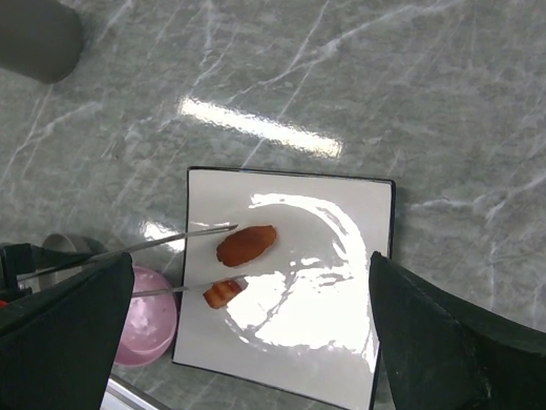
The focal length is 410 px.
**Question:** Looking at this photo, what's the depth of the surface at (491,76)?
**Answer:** 0.364 m

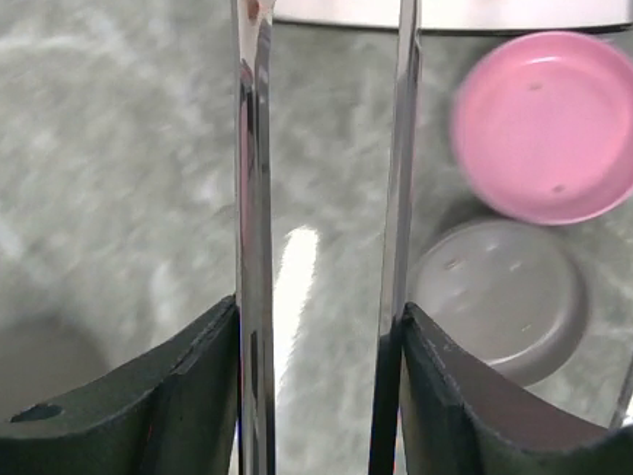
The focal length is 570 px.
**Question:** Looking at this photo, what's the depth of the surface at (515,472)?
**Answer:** 0.045 m

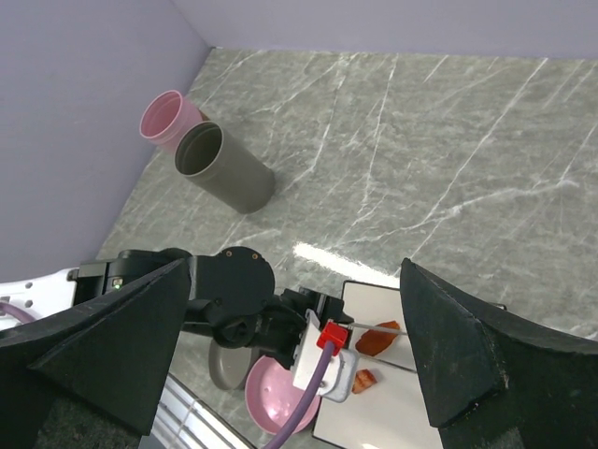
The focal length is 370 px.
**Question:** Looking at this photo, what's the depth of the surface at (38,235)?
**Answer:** 0.801 m

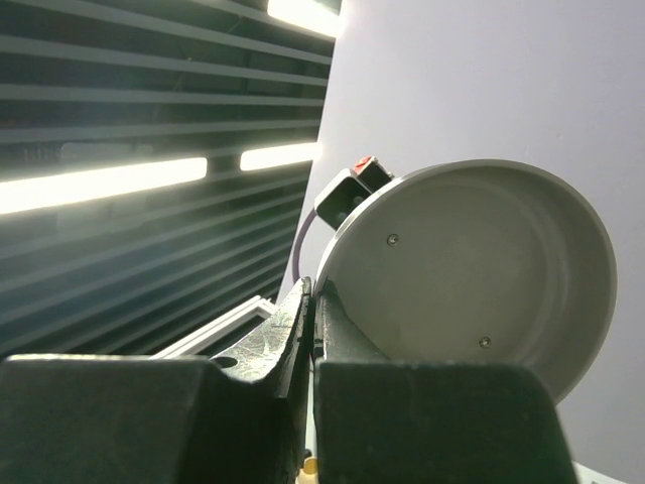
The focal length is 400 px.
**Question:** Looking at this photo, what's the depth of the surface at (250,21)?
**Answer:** 2.071 m

